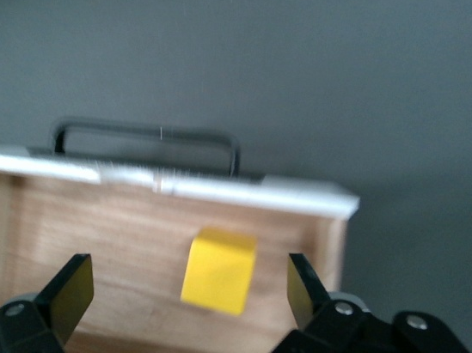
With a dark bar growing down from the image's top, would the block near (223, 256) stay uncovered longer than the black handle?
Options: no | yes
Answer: yes
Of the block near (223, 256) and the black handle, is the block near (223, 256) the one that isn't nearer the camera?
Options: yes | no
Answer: no
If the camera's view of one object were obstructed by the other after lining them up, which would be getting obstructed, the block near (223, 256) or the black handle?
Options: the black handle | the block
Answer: the black handle
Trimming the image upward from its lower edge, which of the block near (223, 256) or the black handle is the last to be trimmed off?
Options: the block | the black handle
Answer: the black handle
